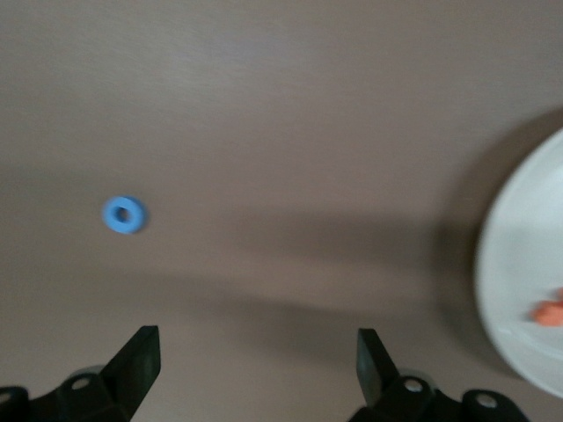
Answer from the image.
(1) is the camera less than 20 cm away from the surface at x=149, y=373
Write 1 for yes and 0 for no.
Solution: 1
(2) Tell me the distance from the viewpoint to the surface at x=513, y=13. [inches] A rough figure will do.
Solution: 8 in.
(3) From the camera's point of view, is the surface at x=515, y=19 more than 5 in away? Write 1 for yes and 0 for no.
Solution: 1
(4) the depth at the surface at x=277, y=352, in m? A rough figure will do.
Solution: 0.25 m.
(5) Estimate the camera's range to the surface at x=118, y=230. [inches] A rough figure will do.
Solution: 9 in.
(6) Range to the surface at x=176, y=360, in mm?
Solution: 257 mm.
